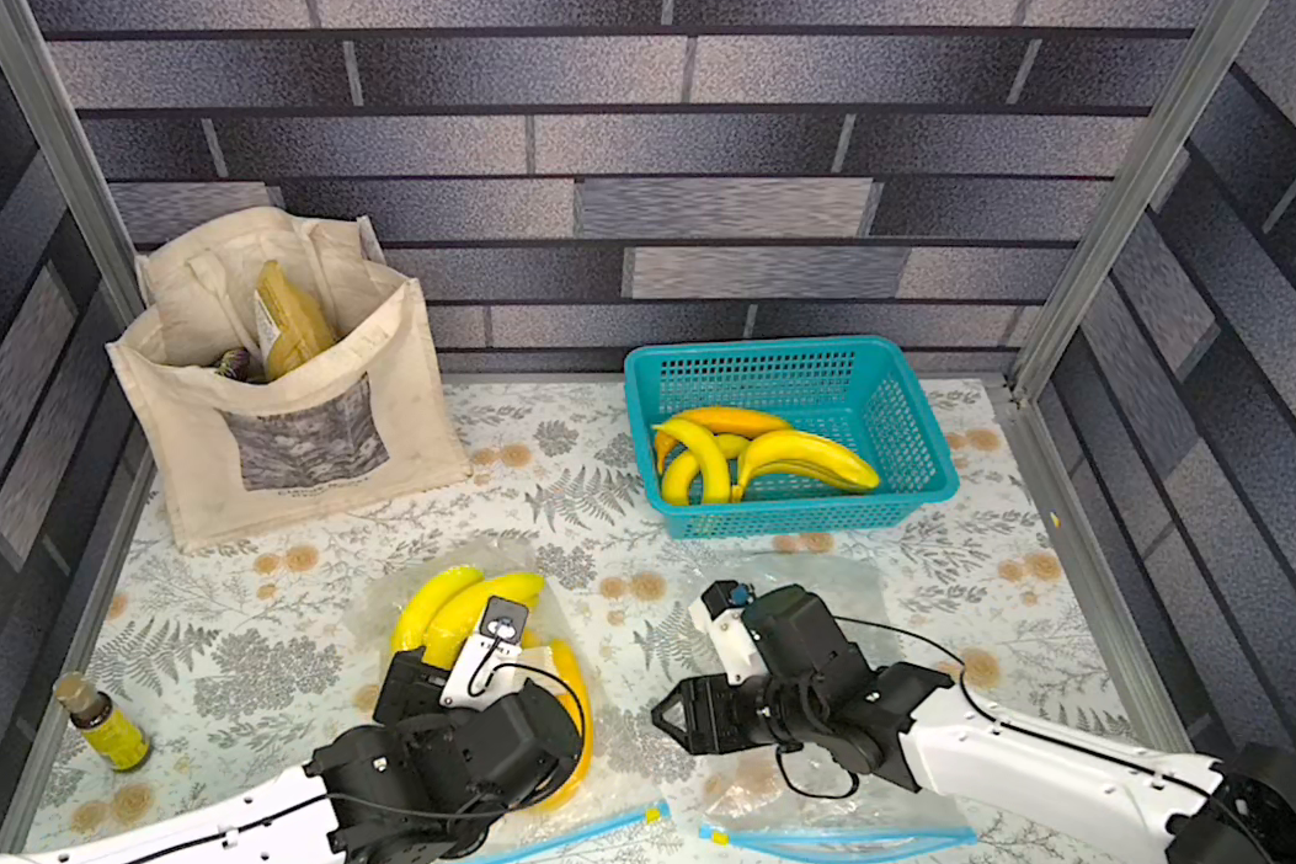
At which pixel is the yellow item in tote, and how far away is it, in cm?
(304, 328), 95.7 cm
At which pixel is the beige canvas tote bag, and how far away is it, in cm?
(372, 420), 98.6 cm
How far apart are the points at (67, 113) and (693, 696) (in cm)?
88.5
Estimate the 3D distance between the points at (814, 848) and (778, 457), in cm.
43.0
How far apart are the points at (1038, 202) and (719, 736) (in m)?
0.76
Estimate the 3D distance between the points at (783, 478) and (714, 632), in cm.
35.8
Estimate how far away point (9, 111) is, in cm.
91.8
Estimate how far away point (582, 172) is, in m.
1.03
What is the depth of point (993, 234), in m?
1.10
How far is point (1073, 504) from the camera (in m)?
1.17
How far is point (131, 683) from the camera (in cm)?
95.3
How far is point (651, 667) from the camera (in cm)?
96.2
